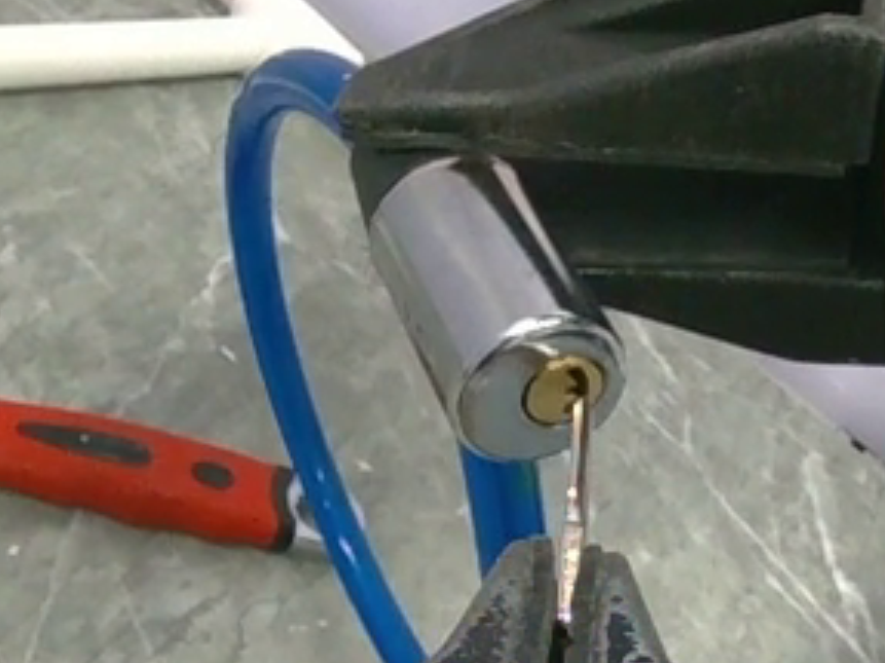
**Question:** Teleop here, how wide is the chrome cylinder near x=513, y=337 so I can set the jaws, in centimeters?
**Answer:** 2.2

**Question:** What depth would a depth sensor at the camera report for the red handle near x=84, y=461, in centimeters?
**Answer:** 40.9

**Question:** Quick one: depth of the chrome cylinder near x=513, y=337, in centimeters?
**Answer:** 16.8

